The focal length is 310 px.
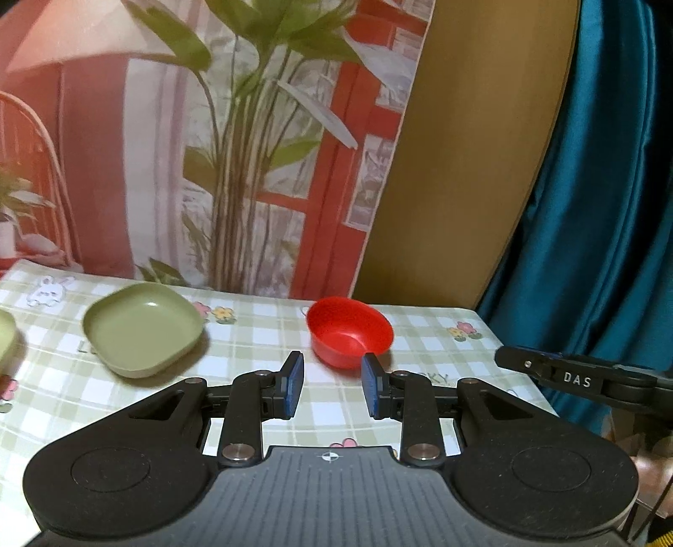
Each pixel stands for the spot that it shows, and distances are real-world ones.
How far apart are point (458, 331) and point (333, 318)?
25.7 cm

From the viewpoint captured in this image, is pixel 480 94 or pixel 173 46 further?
pixel 480 94

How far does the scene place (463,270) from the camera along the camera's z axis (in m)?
0.611

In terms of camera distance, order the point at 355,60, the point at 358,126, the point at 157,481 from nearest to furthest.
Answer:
the point at 157,481 < the point at 355,60 < the point at 358,126

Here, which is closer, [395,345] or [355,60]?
[355,60]

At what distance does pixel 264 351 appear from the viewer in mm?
398

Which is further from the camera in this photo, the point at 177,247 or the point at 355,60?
the point at 177,247

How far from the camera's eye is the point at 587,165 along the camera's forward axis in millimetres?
408

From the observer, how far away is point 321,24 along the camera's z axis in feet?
1.011

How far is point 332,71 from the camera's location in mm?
356

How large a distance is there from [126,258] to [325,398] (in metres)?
0.402

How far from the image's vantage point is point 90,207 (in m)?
0.381

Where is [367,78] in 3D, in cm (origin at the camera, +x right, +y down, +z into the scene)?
(5.1, -28.5, 36.9)

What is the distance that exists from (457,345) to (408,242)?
20.9cm

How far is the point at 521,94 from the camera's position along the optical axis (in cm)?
42.2

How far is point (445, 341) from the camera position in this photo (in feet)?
1.672

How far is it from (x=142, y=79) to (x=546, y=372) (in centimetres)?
53.2

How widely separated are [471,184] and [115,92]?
23.50 inches

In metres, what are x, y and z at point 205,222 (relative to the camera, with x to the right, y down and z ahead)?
(-0.193, -0.094, 0.452)

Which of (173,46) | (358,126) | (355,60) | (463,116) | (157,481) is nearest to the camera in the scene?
(157,481)

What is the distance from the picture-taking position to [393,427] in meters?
0.337

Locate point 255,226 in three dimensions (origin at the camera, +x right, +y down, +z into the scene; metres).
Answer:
(-0.118, -0.089, 0.473)

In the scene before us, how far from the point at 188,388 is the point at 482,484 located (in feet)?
0.271
